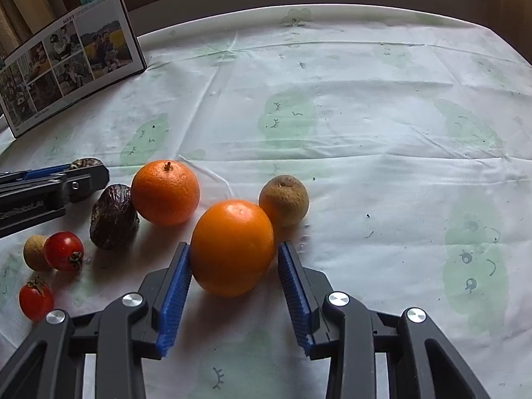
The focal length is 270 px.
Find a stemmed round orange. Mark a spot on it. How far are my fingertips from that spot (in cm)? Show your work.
Where the fingertips would meet: at (238, 254), depth ~ 12.9 cm
Stemmed round orange: at (165, 192), depth ~ 13.8 cm
Forward = object depth - fingertip depth = 13.8 - 12.9 = 0.9 cm
Right of the fingertips ~ -3.8 cm
Down from the fingertips ~ -3.0 cm
Distance = sqrt(forward**2 + right**2 + down**2) = sqrt(0.9**2 + (-3.8)**2 + (-3.0)**2) = 4.9 cm
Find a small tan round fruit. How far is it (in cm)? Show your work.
Pixel: (284, 199)
Edges: (270, 180), (300, 221)
Span in the image = sqrt((300 - 270)**2 + (221 - 180)**2) = 51 px
Actual span ~ 2.5 cm
Depth = focal length * actual span / span in the image = 270 * 2.5 / 51 = 13.2 cm
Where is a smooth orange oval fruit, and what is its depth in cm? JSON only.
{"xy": [232, 253], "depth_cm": 10.4}
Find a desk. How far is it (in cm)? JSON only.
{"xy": [390, 112], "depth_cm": 17.5}
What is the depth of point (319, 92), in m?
0.209
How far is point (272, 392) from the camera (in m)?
0.085
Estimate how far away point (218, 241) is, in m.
0.106
